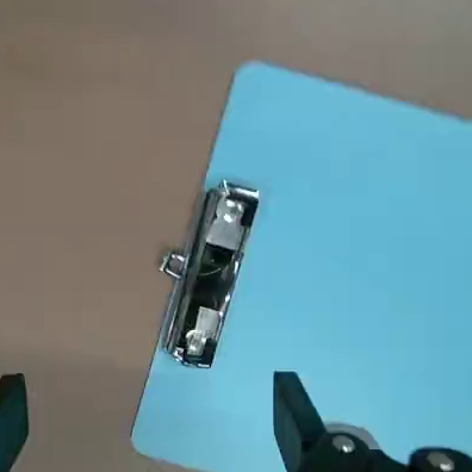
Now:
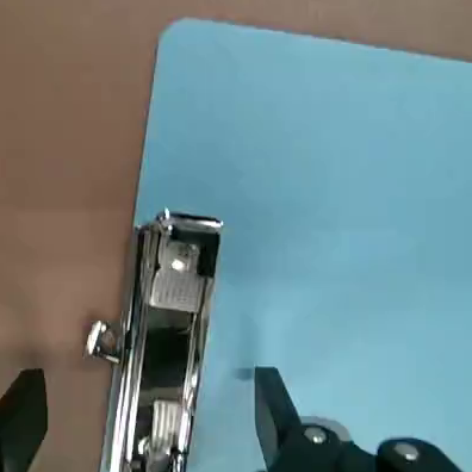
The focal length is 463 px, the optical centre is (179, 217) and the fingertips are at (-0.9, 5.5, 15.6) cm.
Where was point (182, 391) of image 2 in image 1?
[219, 301]
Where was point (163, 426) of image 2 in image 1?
[203, 324]
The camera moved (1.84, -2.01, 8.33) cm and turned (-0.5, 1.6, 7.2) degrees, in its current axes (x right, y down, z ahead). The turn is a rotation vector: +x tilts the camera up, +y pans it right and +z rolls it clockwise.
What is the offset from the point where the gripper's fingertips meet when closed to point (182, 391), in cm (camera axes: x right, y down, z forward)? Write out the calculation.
In image 1: (219, 301)
Lens distortion: small
Without the rotation = (219, 301) rotated by (0.5, -1.6, -7.2) degrees = (216, 292)
Shift in y = 292 - 391 = -99 px
Pixels from centre = 292 - 217 = 75 px
Depth = (focal length * move down - pixels from centre * move ahead) / shift = (463 * (-2.01) - 75 * 8.33) / (-99) = (-930.63 - 624.75) / (-99) = -1555.38 / (-99) = 15.7 cm
Right of the camera = (x - centre x) * depth / focal length = (182 - 179) * 15.7 / 463 = 0.1 cm
Down from the camera = (y - centre y) * depth / focal length = (391 - 217) * 15.7 / 463 = 5.9 cm
From the fingertips = (right, down, depth) - fingertips = (0.1, 5.9, 15.7) - (-0.9, 5.5, 15.6) = (1.0, 0.4, 0.1) cm
Between the fingers? yes
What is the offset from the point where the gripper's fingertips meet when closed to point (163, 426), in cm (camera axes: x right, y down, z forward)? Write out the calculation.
In image 1: (203, 324)
Lens distortion: small
Without the rotation = (203, 324) rotated by (0.5, -1.6, -7.2) degrees = (203, 317)
Shift in y = 317 - 426 = -109 px
Pixels from centre = 317 - 217 = 100 px
Depth = (focal length * move down - pixels from centre * move ahead) / shift = (463 * (-2.01) - 100 * 8.33) / (-109) = (-930.63 - 833) / (-109) = -1763.63 / (-109) = 16.2 cm
Right of the camera = (x - centre x) * depth / focal length = (163 - 179) * 16.2 / 463 = -0.6 cm
Down from the camera = (y - centre y) * depth / focal length = (426 - 217) * 16.2 / 463 = 7.3 cm
From the fingertips = (right, down, depth) - fingertips = (-0.6, 7.3, 16.2) - (-0.9, 5.5, 15.6) = (0.3, 1.8, 0.6) cm
Between the fingers? no
